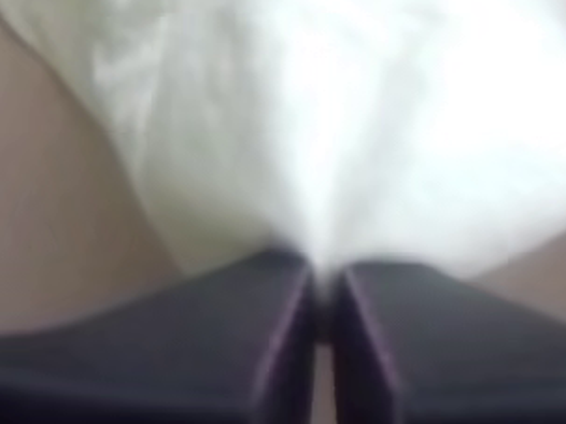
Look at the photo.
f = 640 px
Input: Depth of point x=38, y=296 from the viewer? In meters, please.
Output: Depth: 0.306 meters.
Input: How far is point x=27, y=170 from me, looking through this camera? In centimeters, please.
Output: The camera is 29.3 centimeters from point x=27, y=170.
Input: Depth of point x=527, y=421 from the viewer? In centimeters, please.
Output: Maybe 3.9 centimeters.
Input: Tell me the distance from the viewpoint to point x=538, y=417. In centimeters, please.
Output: Around 3.9 centimeters.
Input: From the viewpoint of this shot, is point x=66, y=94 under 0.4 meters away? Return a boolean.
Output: true
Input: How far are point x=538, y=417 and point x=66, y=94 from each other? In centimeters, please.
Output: ~28.1 centimeters
